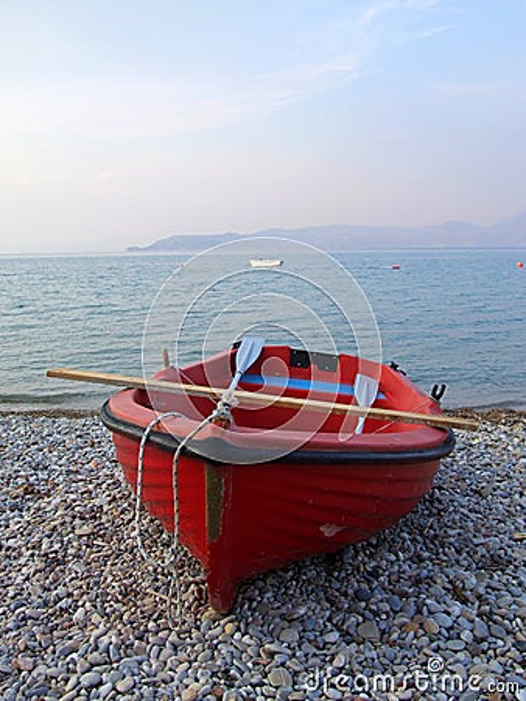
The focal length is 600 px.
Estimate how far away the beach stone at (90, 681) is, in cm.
301.4
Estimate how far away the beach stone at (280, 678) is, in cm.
302.5
